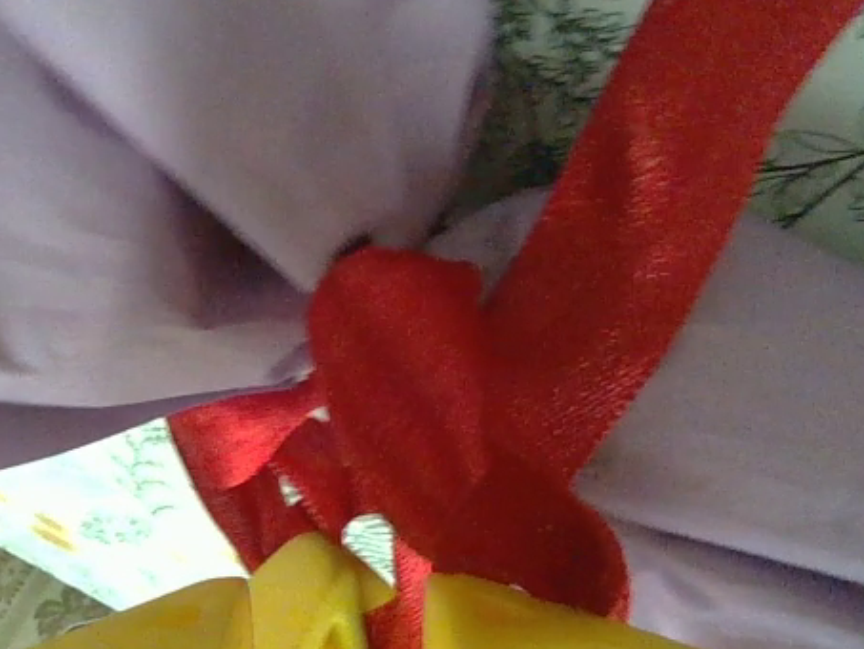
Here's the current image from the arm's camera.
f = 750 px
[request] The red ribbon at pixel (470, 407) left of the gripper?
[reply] no
